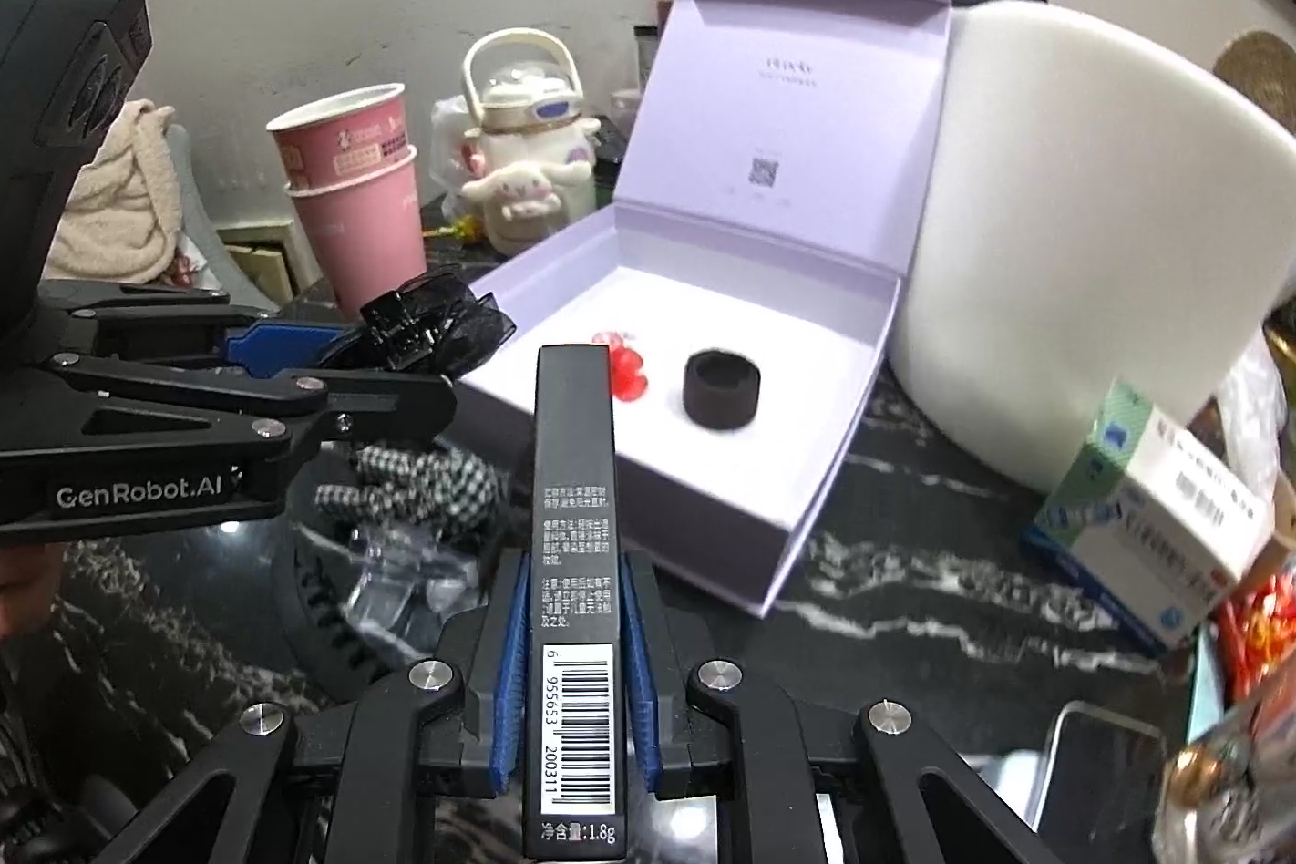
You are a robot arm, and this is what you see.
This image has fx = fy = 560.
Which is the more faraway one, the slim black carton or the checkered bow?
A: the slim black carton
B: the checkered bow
B
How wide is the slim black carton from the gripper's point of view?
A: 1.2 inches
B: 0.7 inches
B
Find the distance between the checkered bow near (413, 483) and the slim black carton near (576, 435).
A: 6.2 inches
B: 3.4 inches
A
